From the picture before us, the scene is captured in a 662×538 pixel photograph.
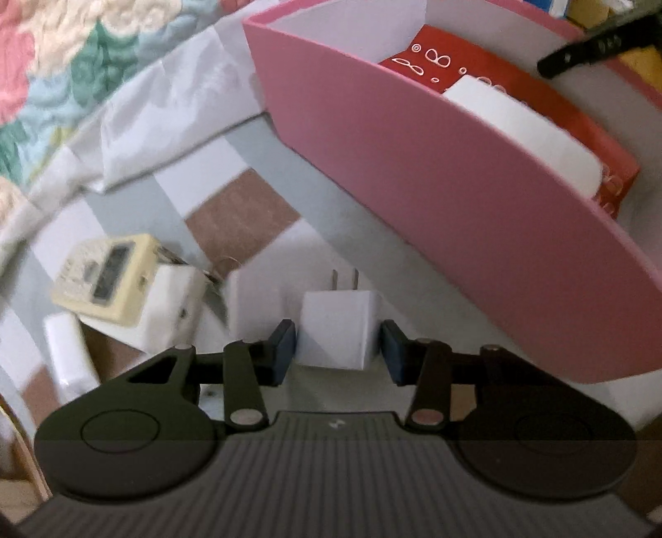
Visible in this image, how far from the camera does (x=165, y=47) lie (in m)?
0.167

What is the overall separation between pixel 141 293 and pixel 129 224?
107 mm

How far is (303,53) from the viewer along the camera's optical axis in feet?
0.437

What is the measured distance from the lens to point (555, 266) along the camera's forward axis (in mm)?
98

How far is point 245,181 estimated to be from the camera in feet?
0.775

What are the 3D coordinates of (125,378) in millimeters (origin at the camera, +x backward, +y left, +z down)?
(-66, 58, 34)

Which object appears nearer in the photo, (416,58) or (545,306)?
(545,306)

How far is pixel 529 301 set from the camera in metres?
0.126

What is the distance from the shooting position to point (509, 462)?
4.1 centimetres

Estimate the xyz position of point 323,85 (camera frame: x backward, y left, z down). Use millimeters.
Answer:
(-143, 6, -88)

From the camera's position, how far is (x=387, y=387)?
165 mm

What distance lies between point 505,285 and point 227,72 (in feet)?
0.813

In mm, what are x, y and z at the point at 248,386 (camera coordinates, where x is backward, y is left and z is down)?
(-73, 22, 34)

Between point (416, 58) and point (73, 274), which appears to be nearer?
point (73, 274)

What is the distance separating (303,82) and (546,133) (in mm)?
189

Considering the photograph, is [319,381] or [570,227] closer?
[570,227]

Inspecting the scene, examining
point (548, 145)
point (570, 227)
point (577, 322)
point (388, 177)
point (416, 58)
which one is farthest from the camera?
point (416, 58)

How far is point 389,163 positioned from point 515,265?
7.9 centimetres

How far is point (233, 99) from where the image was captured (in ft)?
0.747

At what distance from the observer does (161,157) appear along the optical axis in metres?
0.223

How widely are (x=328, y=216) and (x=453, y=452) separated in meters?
0.183

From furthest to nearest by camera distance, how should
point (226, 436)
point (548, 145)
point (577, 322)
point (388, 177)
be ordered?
point (548, 145), point (388, 177), point (577, 322), point (226, 436)

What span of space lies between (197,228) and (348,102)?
0.150m
